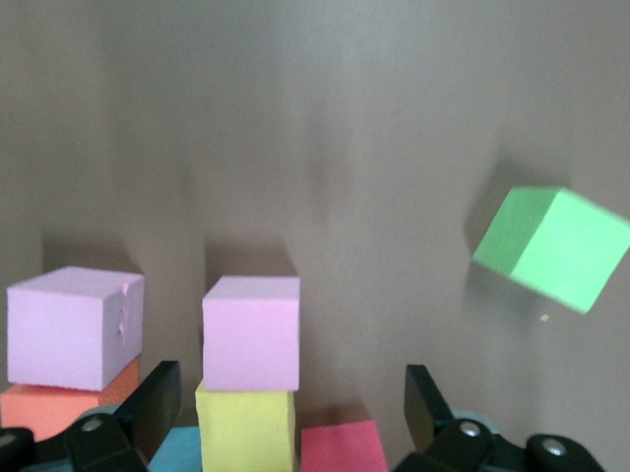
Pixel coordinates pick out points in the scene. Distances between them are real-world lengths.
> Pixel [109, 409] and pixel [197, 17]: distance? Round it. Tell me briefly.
Close to 25 centimetres.
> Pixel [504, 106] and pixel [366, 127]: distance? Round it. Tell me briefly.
Close to 10 centimetres.
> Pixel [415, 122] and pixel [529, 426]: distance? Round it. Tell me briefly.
Close to 26 centimetres.
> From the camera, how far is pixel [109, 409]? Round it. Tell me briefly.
The depth is 17 centimetres.
